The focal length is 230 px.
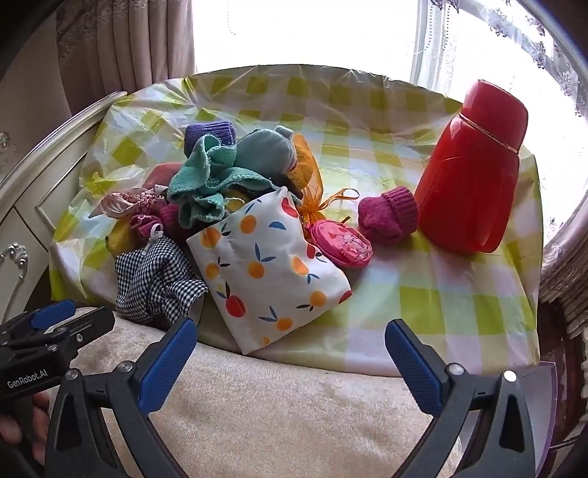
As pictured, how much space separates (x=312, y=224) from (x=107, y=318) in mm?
220

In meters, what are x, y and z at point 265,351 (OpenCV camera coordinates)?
(-0.022, 0.087, 0.189)

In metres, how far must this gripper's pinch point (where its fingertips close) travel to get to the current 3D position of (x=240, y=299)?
0.065

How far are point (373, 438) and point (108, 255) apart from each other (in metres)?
0.382

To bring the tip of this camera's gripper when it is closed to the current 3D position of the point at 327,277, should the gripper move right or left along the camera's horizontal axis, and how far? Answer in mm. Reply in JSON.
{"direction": "right", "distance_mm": 30}

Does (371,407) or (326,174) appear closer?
(371,407)

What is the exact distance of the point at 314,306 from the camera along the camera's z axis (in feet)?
0.579

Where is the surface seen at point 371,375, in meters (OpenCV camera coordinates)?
(0.074, 0.110, 0.175)

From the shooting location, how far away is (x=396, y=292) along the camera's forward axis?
0.731 ft

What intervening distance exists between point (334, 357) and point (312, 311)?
5.1 centimetres

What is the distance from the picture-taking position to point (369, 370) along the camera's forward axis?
0.175 m

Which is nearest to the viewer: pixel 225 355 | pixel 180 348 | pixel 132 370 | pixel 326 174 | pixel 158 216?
pixel 132 370

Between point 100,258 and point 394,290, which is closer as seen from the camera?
point 394,290

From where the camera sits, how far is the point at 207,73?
1.536 feet

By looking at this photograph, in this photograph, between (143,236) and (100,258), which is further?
(100,258)

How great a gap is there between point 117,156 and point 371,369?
1.771 feet

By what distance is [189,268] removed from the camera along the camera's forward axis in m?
0.197

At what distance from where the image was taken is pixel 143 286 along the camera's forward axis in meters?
0.172

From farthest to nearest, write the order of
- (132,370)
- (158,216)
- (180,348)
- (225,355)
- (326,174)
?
(326,174)
(158,216)
(225,355)
(180,348)
(132,370)

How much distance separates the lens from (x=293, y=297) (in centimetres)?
17.3

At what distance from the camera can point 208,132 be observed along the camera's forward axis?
0.228m

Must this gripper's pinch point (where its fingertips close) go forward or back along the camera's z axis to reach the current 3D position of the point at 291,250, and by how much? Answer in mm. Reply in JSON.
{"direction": "forward", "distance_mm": 49}

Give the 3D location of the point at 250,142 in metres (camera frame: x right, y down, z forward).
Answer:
(-0.044, -0.124, 0.227)

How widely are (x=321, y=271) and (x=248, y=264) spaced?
0.059 metres

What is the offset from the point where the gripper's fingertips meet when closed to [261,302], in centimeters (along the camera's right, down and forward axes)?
(-2.3, 0.2, 4.6)

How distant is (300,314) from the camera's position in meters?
0.176

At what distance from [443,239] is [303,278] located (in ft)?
0.689
